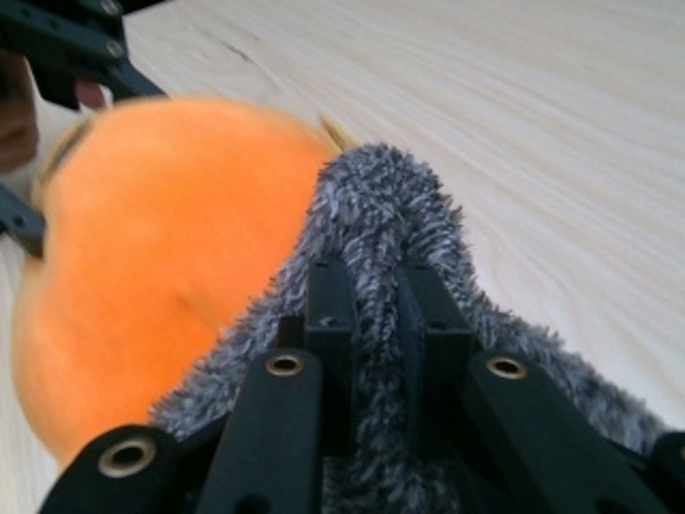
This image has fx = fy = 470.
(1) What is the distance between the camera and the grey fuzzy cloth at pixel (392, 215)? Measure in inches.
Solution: 4.1
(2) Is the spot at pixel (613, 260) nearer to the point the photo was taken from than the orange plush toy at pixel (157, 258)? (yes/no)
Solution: No.
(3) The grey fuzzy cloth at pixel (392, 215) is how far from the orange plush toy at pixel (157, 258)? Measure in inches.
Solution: 2.7
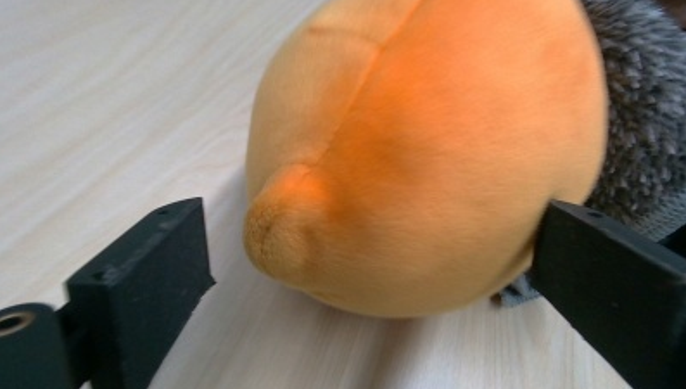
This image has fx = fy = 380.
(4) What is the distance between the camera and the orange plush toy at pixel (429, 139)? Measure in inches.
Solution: 3.0
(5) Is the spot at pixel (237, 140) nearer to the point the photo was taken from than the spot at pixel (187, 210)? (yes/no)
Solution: No.
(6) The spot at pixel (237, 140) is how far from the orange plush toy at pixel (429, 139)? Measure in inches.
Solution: 6.4
